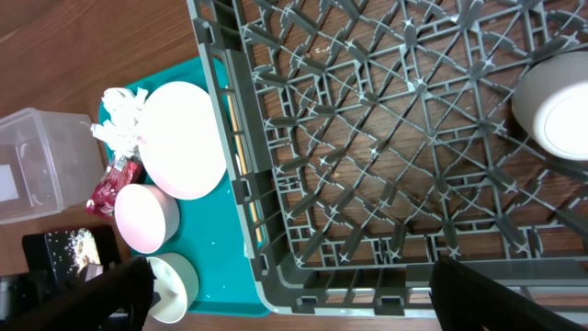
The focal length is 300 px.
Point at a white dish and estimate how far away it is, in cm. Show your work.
Position in the image: (180, 146)
Endpoints: (165, 84), (193, 199)
Size in pixels = sqrt((193 - 165)^2 + (199 - 84)^2) = 118 px
Actual size ≈ 18.3 cm
Depth = focal length * actual size / size in pixels = 300 * 18.3 / 118 = 46.5 cm
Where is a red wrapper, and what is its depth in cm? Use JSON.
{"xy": [123, 169], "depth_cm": 51.4}
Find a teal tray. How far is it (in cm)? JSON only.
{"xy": [207, 240], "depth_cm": 50.1}
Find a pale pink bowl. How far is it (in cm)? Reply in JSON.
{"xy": [145, 208], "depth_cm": 49.1}
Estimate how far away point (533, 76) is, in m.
0.26
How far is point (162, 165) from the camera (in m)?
0.49
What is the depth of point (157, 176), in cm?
49.4
